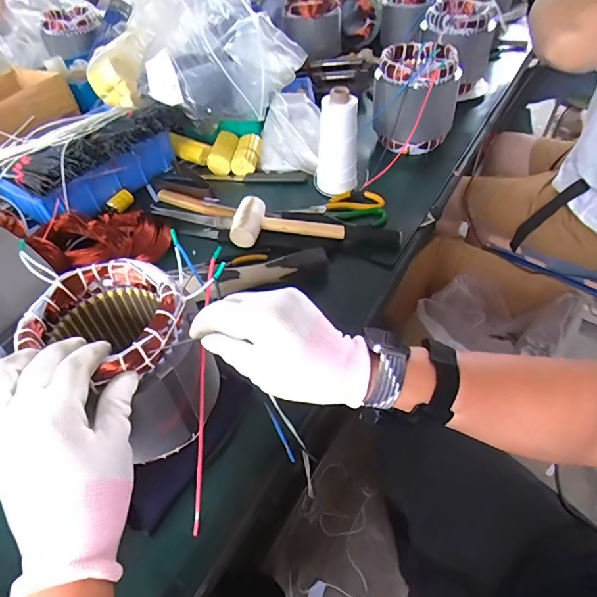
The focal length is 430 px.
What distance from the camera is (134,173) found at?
0.799m

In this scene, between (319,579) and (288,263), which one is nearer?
(288,263)

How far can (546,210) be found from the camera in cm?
101.3

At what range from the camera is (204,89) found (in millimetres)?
806

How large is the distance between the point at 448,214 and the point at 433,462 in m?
0.802

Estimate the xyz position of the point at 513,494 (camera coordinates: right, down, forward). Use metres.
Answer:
(0.348, 0.317, 0.691)

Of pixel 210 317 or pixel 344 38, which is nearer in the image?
pixel 210 317

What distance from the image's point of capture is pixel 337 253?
68.2 cm

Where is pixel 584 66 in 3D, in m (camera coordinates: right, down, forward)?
(0.557, -0.452, 0.833)

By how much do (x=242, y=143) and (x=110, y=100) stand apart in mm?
340

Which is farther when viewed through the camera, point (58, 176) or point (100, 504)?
point (58, 176)

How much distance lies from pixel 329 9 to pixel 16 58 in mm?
892

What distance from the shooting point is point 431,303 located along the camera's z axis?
99.4cm

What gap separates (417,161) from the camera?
0.875 m

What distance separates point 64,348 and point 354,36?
1.437 m

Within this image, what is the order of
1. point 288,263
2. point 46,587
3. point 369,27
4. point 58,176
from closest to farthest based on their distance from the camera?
1. point 46,587
2. point 288,263
3. point 58,176
4. point 369,27

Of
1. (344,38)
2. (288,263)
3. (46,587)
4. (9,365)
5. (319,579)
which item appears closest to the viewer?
(46,587)

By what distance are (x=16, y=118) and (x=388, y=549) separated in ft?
4.031

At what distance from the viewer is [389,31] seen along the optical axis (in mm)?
1254

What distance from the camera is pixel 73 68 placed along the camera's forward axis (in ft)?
3.402

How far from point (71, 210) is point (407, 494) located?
0.765 m

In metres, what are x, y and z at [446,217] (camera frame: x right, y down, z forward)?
(0.454, -0.246, 1.307)

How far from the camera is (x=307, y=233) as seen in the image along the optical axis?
0.669 m
